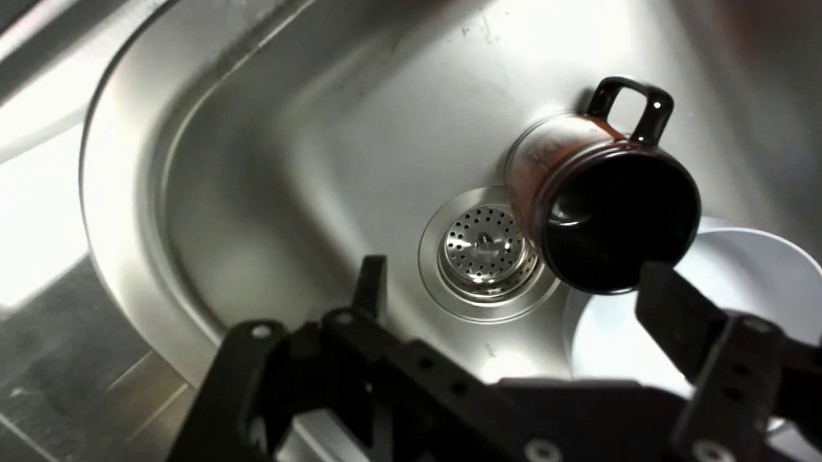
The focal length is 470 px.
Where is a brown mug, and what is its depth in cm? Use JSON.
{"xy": [619, 222], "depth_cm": 30.1}
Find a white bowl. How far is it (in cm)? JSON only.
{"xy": [751, 275], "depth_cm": 37.0}
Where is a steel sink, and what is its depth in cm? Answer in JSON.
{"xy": [384, 161], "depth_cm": 32.8}
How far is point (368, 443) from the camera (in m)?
0.10
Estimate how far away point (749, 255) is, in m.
0.35
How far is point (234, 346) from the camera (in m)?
0.10
